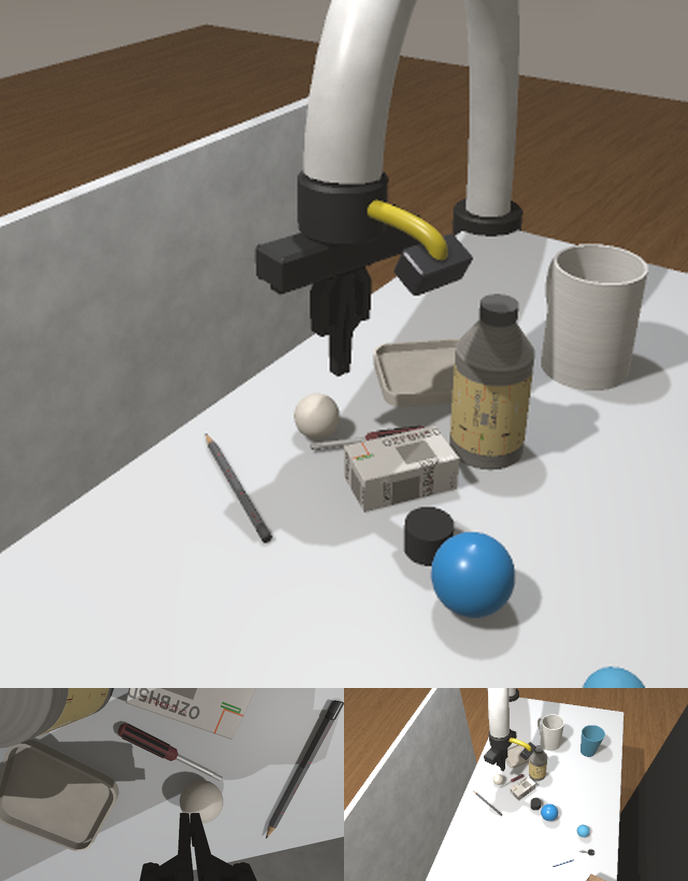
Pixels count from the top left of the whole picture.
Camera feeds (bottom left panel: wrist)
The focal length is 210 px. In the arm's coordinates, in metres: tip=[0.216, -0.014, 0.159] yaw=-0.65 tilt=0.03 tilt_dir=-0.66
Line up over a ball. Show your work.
Ball: pixel (202, 800)
Where the gripper would land: (182, 779)
Offset right in the image ≈ 0.015 m
Offset up in the image ≈ -0.003 m
Image right, in the arm's axes = (cos(yaw), sin(yaw)) = (cos(-0.65), sin(-0.65)) = (0.796, -0.605)
Image up, in the arm's axes = (-sin(yaw), cos(yaw)) = (0.605, 0.796)
Move = offset right × image right + offset up × image up = 0.015 × (0.796, -0.605) + (-0.003) × (0.605, 0.796) = (0.010, -0.011) m
Target = tip + move = (0.216, -0.014) + (0.010, -0.011) = (0.226, -0.025) m
Distance to move = √(0.010² + (-0.011)²) = 0.015 m
Already lined up (within 0.02 m)? 0.015 < 0.02, so yes
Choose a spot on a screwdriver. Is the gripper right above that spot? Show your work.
Screwdriver: pixel (158, 747)
Where the gripper would land: (182, 779)
Offset right in the image ≈ -0.021 m
Offset up in the image ≈ 0.036 m
Image right, in the arm's axes = (cos(yaw), sin(yaw)) = (cos(-0.65), sin(-0.65)) = (0.796, -0.605)
Image up, in the arm's axes = (-sin(yaw), cos(yaw)) = (0.605, 0.796)
Move = offset right × image right + offset up × image up = -0.021 × (0.796, -0.605) + 0.036 × (0.605, 0.796) = (0.005, 0.041) m
Target = tip + move = (0.216, -0.014) + (0.005, 0.041) = (0.221, 0.027) m
Distance to move = √(0.005² + 0.041²) = 0.041 m
Lined up (within 0.02 m)? 0.041 ≥ 0.02, so no
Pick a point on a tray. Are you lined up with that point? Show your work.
Tray: pixel (54, 795)
Where the gripper would land: (182, 779)
Offset right in the image ≈ -0.127 m
Offset up in the image ≈ -0.013 m
Image right, in the arm's axes = (cos(yaw), sin(yaw)) = (cos(-0.65), sin(-0.65)) = (0.796, -0.605)
Image up, in the arm's axes = (-sin(yaw), cos(yaw)) = (0.605, 0.796)
Move = offset right × image right + offset up × image up = -0.127 × (0.796, -0.605) + (-0.013) × (0.605, 0.796) = (-0.109, 0.066) m
Target = tip + move = (0.216, -0.014) + (-0.109, 0.066) = (0.107, 0.052) m
Distance to move = √((-0.109)² + 0.066²) = 0.127 m
Lined up (within 0.02 m)? 0.127 ≥ 0.02, so no
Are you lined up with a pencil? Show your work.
Pencil: pixel (306, 763)
Where the gripper would land: (182, 779)
Offset right in the image ≈ 0.113 m
Offset up in the image ≈ 0.017 m
Image right, in the arm's axes = (cos(yaw), sin(yaw)) = (cos(-0.65), sin(-0.65)) = (0.796, -0.605)
Image up, in the arm's axes = (-sin(yaw), cos(yaw)) = (0.605, 0.796)
Move = offset right × image right + offset up × image up = 0.113 × (0.796, -0.605) + 0.017 × (0.605, 0.796) = (0.100, -0.055) m
Target = tip + move = (0.216, -0.014) + (0.100, -0.055) = (0.316, -0.069) m
Distance to move = √(0.100² + (-0.055)²) = 0.114 m
Lined up (within 0.02 m)? 0.114 ≥ 0.02, so no
